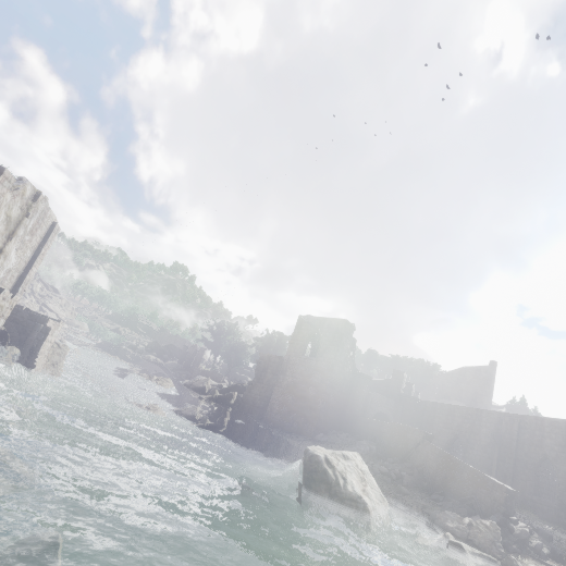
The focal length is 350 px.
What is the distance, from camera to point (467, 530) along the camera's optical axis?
47.1 ft

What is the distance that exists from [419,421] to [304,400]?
512 inches

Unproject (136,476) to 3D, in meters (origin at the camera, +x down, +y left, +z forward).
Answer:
(7.61, 5.66, 13.40)

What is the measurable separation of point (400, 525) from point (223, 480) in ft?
30.1

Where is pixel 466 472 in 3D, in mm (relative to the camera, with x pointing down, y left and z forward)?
(11016, -10586, 18903)

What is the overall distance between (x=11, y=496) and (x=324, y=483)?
402 inches

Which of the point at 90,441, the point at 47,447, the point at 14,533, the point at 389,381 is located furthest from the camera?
the point at 389,381

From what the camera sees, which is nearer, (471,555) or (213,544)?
(213,544)

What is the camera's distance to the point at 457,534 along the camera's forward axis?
565 inches

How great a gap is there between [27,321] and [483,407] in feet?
222

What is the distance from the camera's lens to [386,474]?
848 inches

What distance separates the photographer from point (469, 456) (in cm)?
2870

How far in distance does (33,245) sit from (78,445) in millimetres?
17744

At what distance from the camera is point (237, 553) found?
410 inches

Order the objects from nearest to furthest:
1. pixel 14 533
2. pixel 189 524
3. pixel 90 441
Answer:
pixel 14 533 < pixel 189 524 < pixel 90 441

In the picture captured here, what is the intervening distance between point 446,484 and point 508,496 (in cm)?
358

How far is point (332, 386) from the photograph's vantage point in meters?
31.4

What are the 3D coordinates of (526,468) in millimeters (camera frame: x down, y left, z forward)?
(14185, -18489, 24727)

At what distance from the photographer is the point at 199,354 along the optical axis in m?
59.8

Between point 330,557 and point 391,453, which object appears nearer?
point 330,557

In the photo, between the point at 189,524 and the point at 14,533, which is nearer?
the point at 14,533

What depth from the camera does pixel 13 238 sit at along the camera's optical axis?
865 inches

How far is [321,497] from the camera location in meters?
13.4
